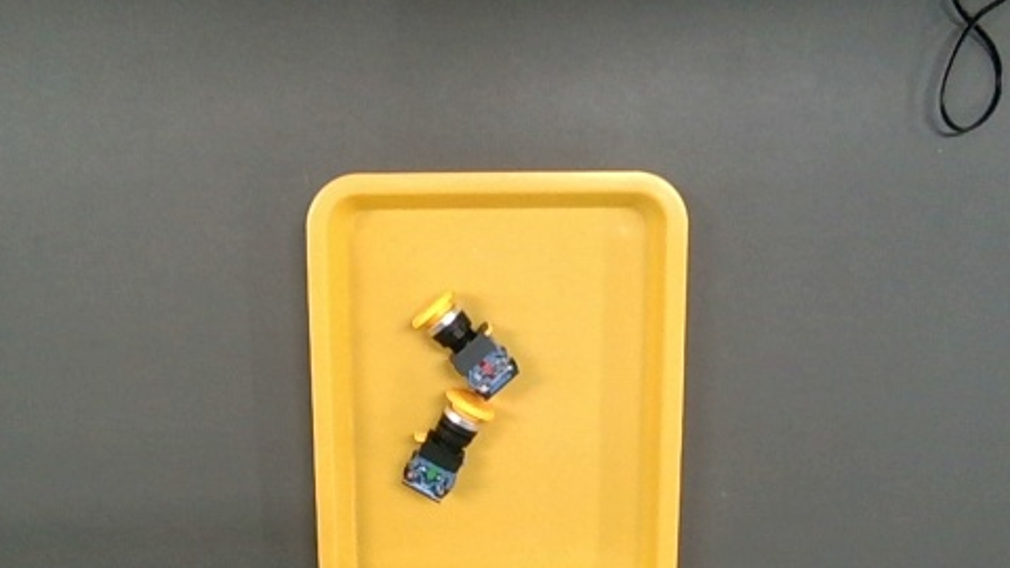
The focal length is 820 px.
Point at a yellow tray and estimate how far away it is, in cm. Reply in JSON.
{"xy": [588, 493], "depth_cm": 62.0}
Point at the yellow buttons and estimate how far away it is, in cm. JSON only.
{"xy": [440, 451], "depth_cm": 59.0}
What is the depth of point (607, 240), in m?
0.590
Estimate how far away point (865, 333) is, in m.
0.594
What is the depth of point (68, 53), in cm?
59.2
